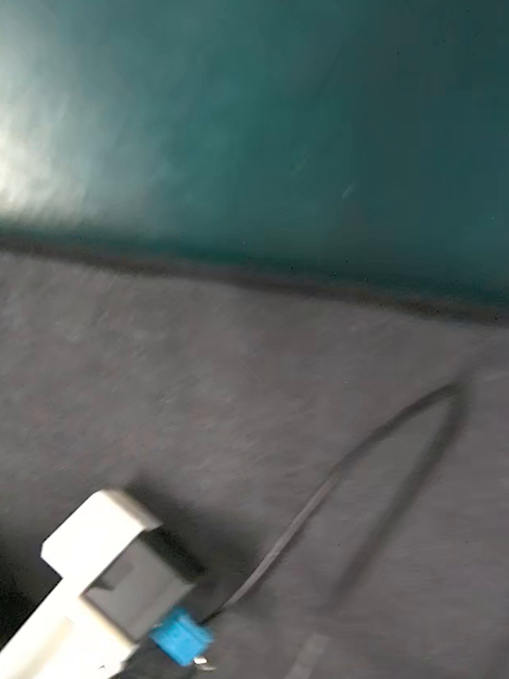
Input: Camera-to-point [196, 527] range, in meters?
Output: It's about 0.190 m away.
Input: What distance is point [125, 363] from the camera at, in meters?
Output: Maybe 0.179 m.
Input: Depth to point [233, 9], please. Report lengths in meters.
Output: The depth is 0.160 m.
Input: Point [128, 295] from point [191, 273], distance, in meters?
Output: Straight line: 0.020 m.
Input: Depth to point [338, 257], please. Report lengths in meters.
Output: Approximately 0.172 m.
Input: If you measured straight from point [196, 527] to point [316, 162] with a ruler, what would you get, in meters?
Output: It's about 0.124 m.
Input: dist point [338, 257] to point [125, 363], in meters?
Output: It's about 0.070 m.
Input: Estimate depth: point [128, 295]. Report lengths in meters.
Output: Its depth is about 0.175 m.
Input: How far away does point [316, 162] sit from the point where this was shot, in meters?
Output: The depth is 0.167 m.
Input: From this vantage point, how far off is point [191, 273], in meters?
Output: Roughly 0.174 m from the viewpoint.
